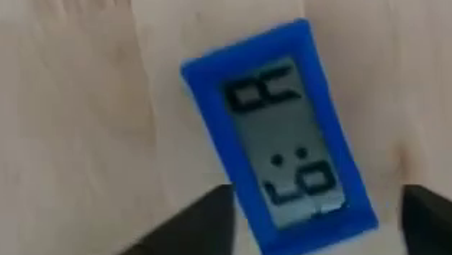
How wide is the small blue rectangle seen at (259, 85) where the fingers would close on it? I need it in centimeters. About 3.2cm across.
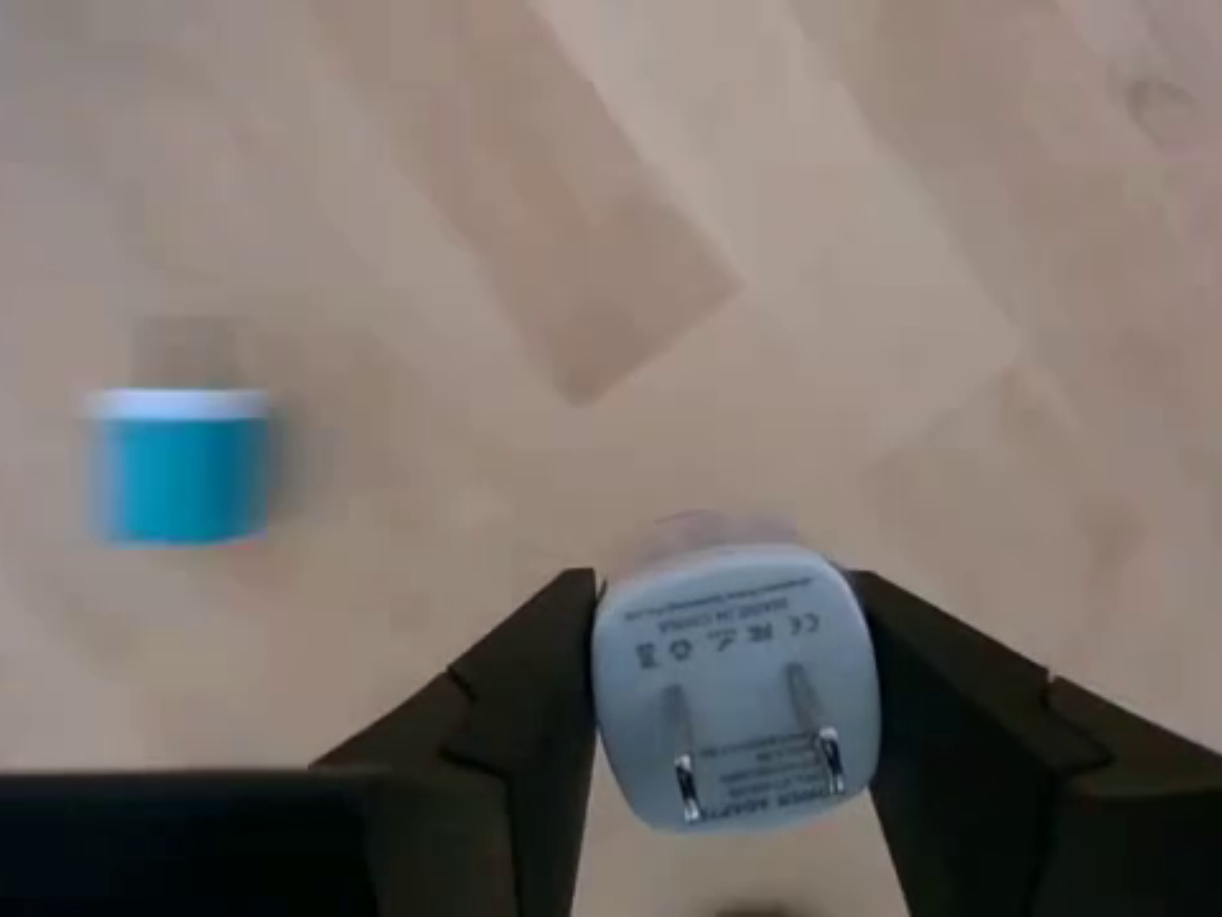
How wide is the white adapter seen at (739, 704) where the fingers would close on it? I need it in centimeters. About 2.8cm across.
